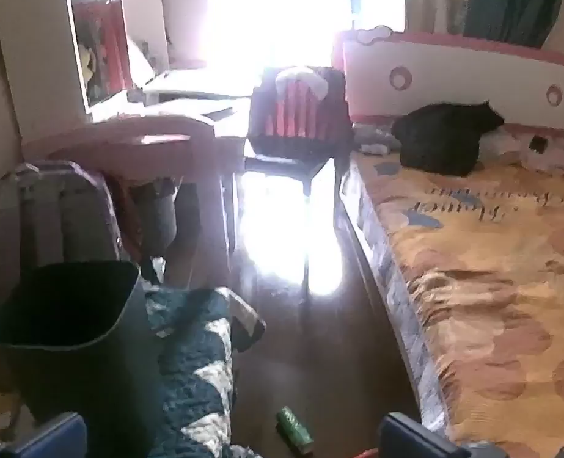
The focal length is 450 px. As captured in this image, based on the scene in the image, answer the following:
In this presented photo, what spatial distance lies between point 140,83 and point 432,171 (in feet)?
3.69

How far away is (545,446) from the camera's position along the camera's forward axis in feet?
2.07

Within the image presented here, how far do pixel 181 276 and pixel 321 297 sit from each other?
0.57 metres

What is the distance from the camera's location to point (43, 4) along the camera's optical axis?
86.1 cm

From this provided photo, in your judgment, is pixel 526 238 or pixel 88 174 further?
pixel 526 238

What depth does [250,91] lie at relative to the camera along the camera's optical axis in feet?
4.83

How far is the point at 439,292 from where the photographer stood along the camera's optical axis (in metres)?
1.03

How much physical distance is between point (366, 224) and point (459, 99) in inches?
37.83

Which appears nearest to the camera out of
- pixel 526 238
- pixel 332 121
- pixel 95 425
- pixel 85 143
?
pixel 95 425

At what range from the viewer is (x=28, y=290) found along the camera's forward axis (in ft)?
2.19

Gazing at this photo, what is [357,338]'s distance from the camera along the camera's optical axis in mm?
1474

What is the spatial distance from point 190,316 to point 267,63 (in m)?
0.99

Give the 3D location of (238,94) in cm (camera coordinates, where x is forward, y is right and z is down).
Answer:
(141.8, -13.2, -43.4)

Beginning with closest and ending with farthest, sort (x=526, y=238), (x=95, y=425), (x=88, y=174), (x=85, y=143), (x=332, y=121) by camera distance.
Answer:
(x=95, y=425)
(x=88, y=174)
(x=85, y=143)
(x=526, y=238)
(x=332, y=121)

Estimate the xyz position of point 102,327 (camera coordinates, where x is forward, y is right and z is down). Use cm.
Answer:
(74.5, -31.6, 16.6)

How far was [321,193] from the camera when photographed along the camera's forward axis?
2251mm

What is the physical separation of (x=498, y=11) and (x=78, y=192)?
211.0 centimetres

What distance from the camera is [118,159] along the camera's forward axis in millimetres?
1036

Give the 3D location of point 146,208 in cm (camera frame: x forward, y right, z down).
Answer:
(140.7, -42.6, -7.3)

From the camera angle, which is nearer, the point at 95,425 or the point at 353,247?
the point at 95,425

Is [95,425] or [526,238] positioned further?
[526,238]

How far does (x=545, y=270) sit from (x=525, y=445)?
62.1 cm

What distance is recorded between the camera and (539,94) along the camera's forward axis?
6.584 feet
